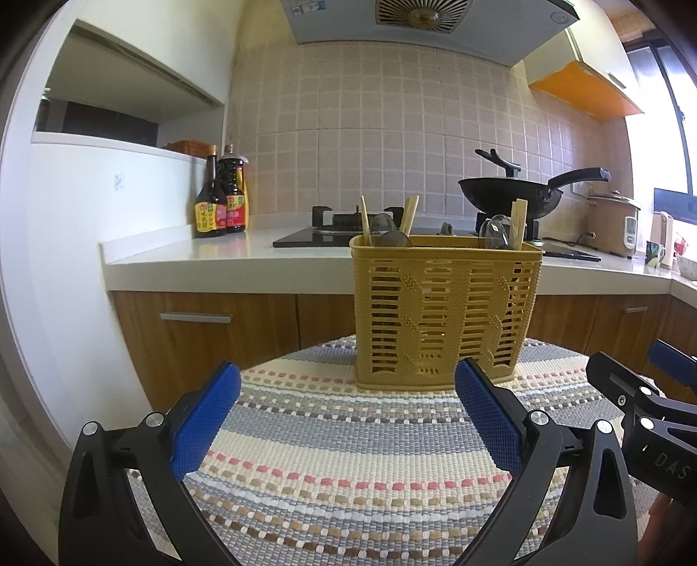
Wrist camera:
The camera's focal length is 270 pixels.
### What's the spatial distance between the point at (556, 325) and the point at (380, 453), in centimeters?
42.1 cm or so.

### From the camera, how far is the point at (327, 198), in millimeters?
Roughly 885 mm from the viewpoint.

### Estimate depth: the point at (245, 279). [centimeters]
34.9 cm.

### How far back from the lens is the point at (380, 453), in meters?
Its depth is about 0.182 m.

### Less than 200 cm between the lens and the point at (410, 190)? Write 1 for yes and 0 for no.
1

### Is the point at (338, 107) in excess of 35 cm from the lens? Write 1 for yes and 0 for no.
1

